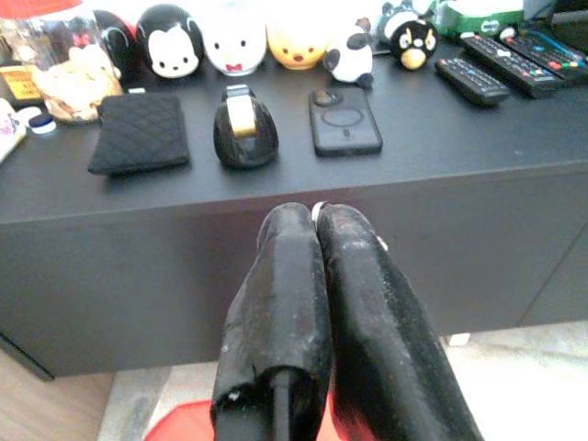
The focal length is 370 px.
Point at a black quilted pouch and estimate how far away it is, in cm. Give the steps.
Position in the image: (140, 133)
Edges: (98, 138), (185, 124)
Size in the image = √((185 − 98)² + (138 − 124)²) = 88 px
Real size ≈ 9.8 cm
Depth = focal length × real size ÷ size in the image = 370 × 9.8 ÷ 88 = 41.2 cm
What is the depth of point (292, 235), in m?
0.071
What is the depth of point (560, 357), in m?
0.778
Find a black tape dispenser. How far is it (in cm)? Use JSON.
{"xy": [245, 133], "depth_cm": 37.4}
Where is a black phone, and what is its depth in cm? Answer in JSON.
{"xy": [344, 122], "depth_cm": 42.7}
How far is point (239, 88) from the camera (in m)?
0.408
